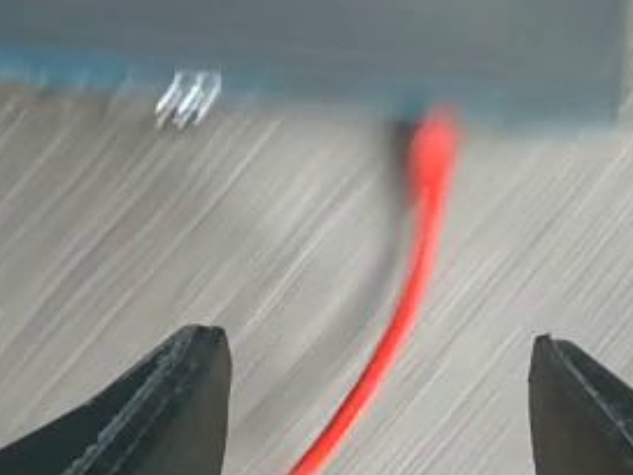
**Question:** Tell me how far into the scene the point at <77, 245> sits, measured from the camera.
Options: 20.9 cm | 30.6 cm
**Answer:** 30.6 cm

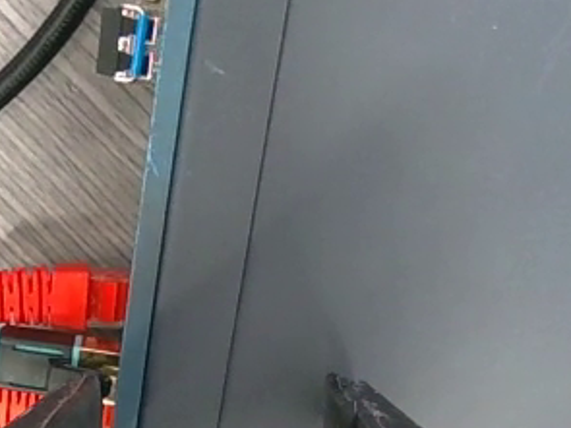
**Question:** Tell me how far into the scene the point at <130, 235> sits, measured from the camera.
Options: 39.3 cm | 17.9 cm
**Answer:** 17.9 cm

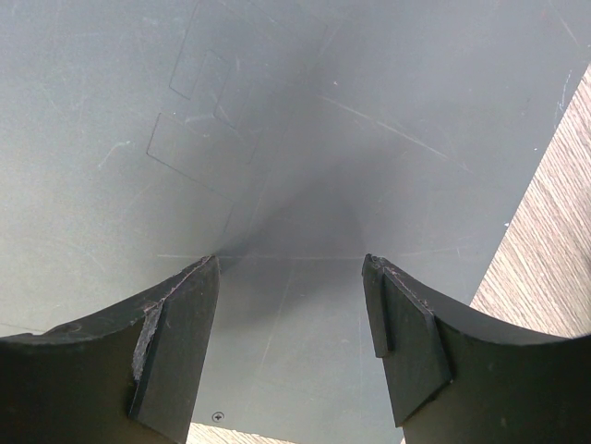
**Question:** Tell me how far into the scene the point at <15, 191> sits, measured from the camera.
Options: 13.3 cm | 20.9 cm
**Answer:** 13.3 cm

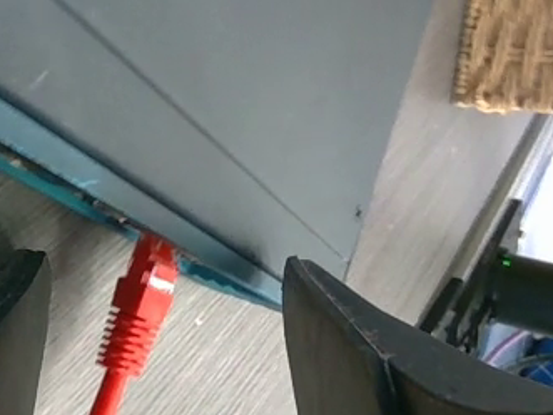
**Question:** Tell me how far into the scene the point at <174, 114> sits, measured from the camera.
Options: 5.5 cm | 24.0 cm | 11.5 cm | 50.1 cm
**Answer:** 11.5 cm

